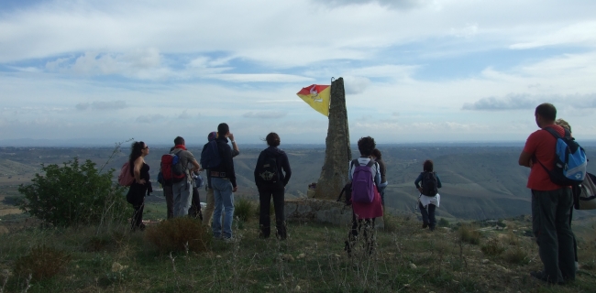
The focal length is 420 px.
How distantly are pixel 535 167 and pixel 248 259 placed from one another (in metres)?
3.90

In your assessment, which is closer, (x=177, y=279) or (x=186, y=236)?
(x=177, y=279)

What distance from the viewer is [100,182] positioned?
8344 millimetres

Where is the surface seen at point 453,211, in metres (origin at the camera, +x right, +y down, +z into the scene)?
(15.46, 6.43, 42.09)

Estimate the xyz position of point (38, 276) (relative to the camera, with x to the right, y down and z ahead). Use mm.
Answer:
(-2903, 1454, 4742)

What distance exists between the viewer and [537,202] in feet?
16.9

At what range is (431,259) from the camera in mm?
6078

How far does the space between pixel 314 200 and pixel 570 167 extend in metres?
6.06

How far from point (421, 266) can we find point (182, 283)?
310 centimetres

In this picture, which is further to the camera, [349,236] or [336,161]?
[336,161]

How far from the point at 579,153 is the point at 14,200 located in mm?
9339

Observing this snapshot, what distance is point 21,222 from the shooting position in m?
8.76

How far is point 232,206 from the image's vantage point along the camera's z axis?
7.36 metres

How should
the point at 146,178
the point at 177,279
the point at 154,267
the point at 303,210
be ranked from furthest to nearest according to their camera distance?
the point at 303,210, the point at 146,178, the point at 154,267, the point at 177,279

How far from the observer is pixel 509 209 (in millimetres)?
44188

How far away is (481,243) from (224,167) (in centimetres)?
548

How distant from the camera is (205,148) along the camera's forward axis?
292 inches

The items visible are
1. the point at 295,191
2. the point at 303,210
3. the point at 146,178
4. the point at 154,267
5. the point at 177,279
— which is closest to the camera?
the point at 177,279

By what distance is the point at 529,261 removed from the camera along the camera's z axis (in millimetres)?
6273

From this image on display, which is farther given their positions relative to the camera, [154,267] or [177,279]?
[154,267]

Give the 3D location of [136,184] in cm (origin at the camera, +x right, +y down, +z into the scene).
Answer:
(-312, 73, 816)

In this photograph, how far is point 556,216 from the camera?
17.0ft

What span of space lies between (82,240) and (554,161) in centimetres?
680
